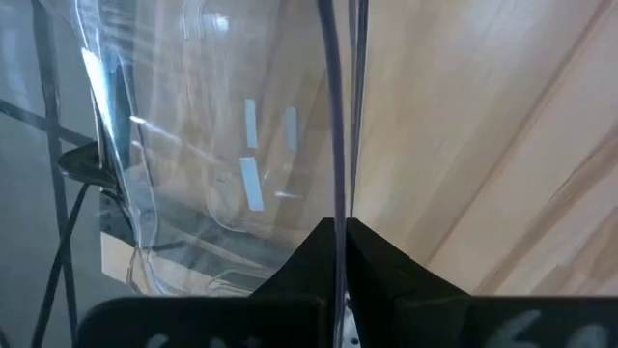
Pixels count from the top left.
(1) As seen in the photo, which lies farther from the camera: the point at column 312, row 217 or the point at column 557, row 88?
Solution: the point at column 312, row 217
(2) What's the 3D distance the point at column 37, row 72 to the point at column 312, row 217? No need to be exact. Don't use digits.
Solution: sixty-eight inches
(3) Tell me the distance from the camera to the point at column 323, row 258. No need to be exact. Don't use digits.
Solution: three inches
(4) Tell me which of the point at column 474, row 314 and the point at column 376, row 92 sits nearer to the lens.
Solution: the point at column 474, row 314
